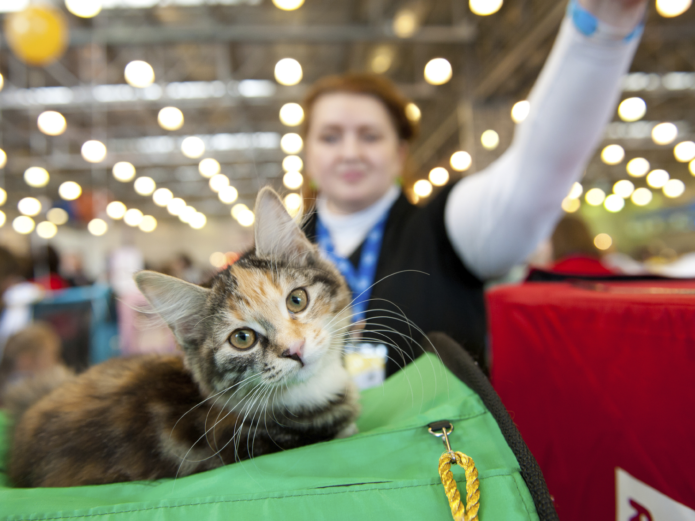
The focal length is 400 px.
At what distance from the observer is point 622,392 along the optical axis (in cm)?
69

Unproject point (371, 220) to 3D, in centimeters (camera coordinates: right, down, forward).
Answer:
(8, -14, 140)

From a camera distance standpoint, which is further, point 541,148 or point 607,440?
point 541,148

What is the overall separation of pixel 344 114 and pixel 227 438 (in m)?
1.04

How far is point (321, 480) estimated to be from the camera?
0.53 m

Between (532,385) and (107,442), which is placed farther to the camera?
(532,385)

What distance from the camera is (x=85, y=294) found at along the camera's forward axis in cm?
366

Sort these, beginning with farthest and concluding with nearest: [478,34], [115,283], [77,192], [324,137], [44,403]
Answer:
[77,192] → [478,34] → [115,283] → [324,137] → [44,403]

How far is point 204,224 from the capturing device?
57.4 feet

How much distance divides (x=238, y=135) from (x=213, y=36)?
4907 mm

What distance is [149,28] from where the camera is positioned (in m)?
5.99

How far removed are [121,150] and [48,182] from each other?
13.8 ft

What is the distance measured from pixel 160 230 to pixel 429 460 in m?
18.9

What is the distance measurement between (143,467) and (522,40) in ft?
21.5

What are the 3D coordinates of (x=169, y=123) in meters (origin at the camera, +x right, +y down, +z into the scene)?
(-2.50, -1.92, 5.62)

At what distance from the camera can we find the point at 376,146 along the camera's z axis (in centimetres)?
136

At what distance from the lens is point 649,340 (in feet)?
2.08

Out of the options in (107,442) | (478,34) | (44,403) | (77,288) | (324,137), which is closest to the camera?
(107,442)

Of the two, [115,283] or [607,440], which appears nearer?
[607,440]

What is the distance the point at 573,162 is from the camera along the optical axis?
3.01 ft

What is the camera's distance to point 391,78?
26.4 feet

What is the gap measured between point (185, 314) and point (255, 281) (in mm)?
144

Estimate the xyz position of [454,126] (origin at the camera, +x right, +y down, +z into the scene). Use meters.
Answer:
(2.45, -3.08, 9.26)
